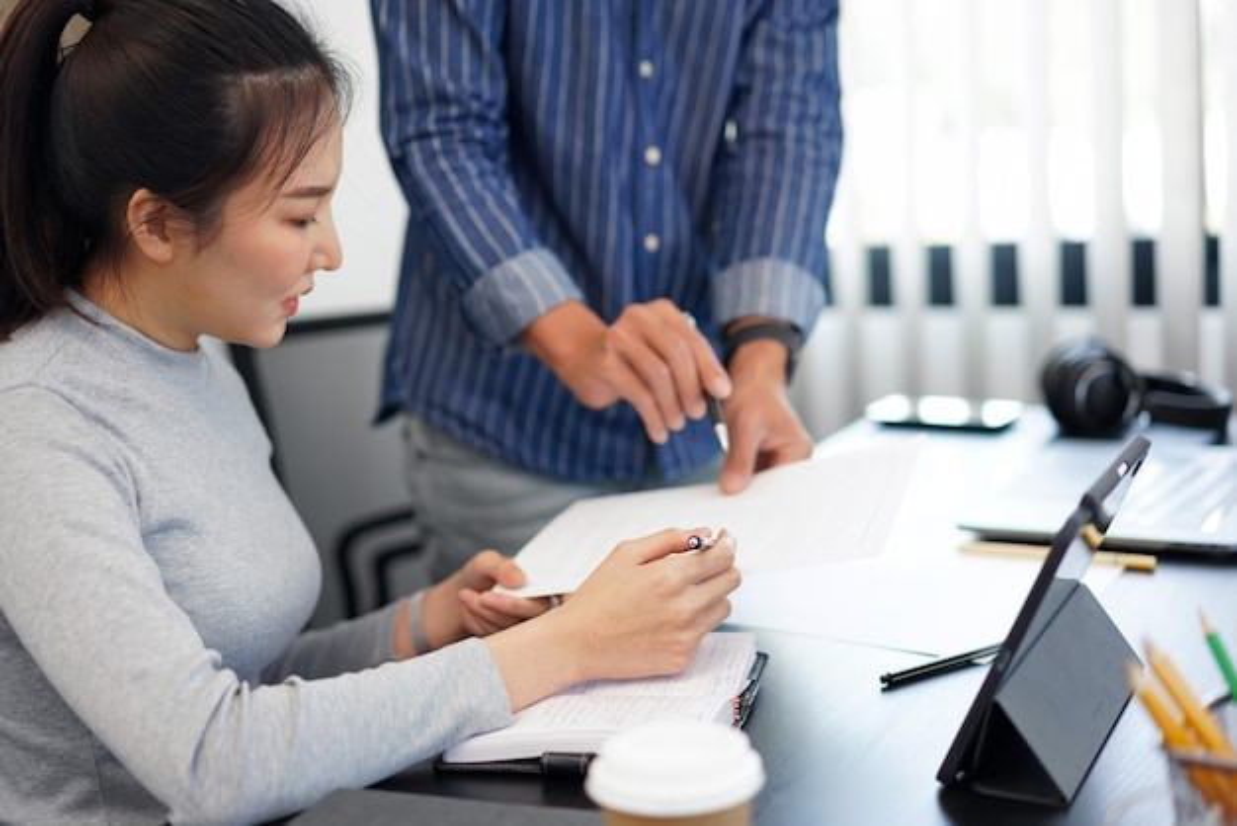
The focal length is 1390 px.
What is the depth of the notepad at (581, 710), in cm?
91.4
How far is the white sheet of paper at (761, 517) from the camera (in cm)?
118.2
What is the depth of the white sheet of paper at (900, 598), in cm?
116.9
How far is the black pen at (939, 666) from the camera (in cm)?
100.8
